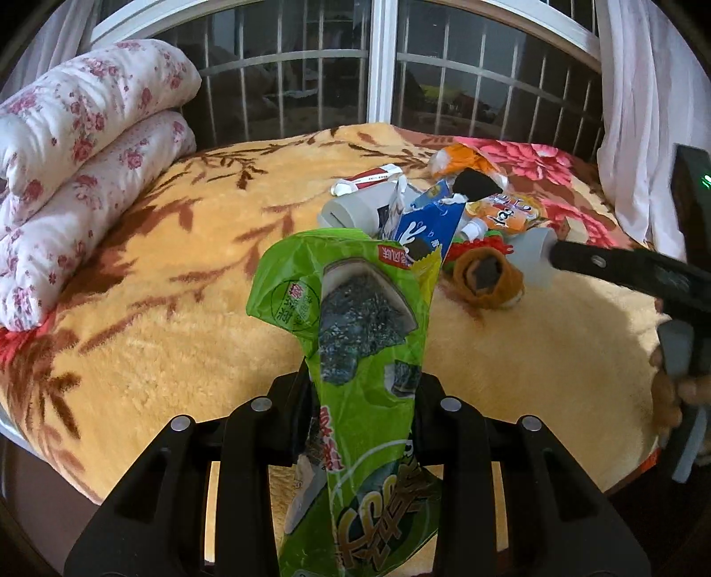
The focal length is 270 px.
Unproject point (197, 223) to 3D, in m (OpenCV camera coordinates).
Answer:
(-0.190, -0.079, 0.282)

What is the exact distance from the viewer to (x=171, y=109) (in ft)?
1.303

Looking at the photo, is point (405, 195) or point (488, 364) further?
point (405, 195)

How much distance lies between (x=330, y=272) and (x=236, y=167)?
44.8 centimetres

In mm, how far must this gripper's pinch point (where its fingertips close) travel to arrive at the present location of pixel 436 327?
79

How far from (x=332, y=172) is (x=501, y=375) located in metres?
0.368

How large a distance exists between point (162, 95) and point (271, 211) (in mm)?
388

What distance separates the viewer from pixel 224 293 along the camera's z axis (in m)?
0.205

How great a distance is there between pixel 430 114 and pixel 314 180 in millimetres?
519

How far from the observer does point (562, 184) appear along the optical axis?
1.572 ft

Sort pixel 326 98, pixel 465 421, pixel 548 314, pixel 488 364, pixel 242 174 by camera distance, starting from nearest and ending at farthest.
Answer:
pixel 465 421 → pixel 488 364 → pixel 548 314 → pixel 242 174 → pixel 326 98

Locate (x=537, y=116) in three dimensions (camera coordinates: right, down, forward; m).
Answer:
(0.584, -0.560, 0.604)

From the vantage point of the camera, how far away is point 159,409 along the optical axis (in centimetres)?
11.6

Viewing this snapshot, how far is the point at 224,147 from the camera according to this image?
0.512 metres

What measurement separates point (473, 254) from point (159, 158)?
0.525 metres

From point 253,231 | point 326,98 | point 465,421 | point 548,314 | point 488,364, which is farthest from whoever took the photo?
point 326,98

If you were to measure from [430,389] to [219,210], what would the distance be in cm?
31.4

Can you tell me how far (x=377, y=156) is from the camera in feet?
1.492

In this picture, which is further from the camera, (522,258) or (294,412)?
(522,258)

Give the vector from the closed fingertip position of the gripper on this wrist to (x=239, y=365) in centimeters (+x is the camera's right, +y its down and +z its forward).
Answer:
(-7.0, 1.1, 1.9)

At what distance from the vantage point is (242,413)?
0.070m

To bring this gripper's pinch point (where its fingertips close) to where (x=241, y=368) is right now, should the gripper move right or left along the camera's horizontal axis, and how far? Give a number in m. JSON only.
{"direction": "left", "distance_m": 0.069}

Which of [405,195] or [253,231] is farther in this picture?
[253,231]

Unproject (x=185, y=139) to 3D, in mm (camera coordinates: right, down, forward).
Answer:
(-372, -327, 444)

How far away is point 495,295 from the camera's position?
0.185 m

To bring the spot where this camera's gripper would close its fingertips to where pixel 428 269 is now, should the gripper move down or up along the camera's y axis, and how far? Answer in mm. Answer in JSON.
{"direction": "up", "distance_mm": 42}

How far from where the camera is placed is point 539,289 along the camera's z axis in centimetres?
23.4
